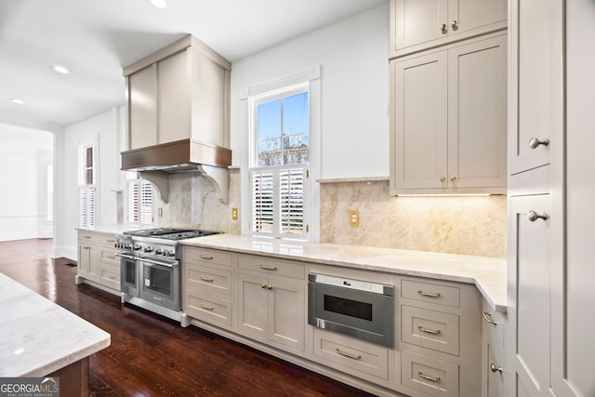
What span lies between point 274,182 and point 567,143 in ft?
8.14

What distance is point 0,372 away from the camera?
62cm

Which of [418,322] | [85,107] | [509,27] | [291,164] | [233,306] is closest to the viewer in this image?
[509,27]

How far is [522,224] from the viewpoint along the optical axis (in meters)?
0.96

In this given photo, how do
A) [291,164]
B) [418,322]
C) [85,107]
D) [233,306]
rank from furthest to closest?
1. [85,107]
2. [291,164]
3. [233,306]
4. [418,322]

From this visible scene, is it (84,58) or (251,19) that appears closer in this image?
(251,19)

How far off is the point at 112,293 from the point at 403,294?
13.4 feet

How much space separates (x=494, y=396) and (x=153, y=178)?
13.3 feet

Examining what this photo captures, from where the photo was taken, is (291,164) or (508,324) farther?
(291,164)

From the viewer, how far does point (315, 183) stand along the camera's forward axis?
2686 mm

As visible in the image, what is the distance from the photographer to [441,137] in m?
1.84

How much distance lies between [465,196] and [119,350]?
3264 millimetres

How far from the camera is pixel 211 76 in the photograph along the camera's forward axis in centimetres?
311

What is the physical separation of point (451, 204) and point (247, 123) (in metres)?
2.34

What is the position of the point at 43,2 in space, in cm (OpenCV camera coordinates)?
(-223, -172, 229)

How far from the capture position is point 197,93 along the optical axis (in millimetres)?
2947

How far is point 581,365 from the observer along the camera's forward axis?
1.93 feet

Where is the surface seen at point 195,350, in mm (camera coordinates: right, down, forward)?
(-928, 1381, 2383)

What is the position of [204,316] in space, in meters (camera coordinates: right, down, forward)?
(-0.94, 1.19, 2.63)

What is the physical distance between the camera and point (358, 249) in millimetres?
2291

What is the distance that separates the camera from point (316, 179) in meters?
2.62

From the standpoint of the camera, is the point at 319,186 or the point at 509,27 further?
the point at 319,186

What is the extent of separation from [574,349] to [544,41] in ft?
2.82
